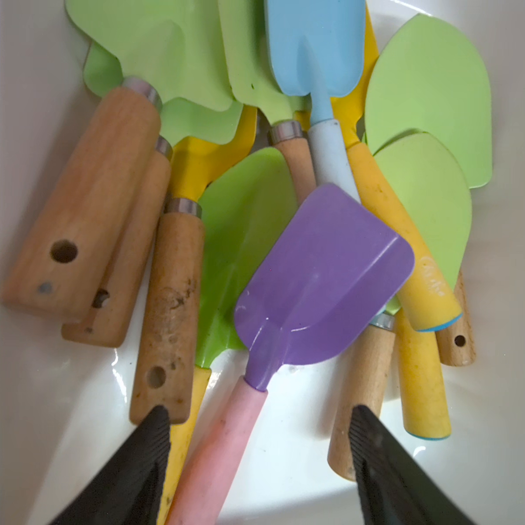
Question: For the next grasp on the purple shovel @ x=324, y=273, shift left or shift right?
Answer: Right

Question: For the next grasp on the storage box @ x=519, y=273, shift left or shift right?
Answer: Right

Question: tell me up or down in the wrist image to point at the purple shovel @ x=324, y=273
Answer: Up

Question: How far ahead along the tool axis is the storage box @ x=519, y=273 from the TCP? No need to be exact. Write numbers in words.
Answer: Eighty-one millimetres

Question: How far does the purple shovel @ x=324, y=273 lie from the point of view of this shot? No need to be exact. Write numbers in words.
Answer: One hundred thirty-five millimetres

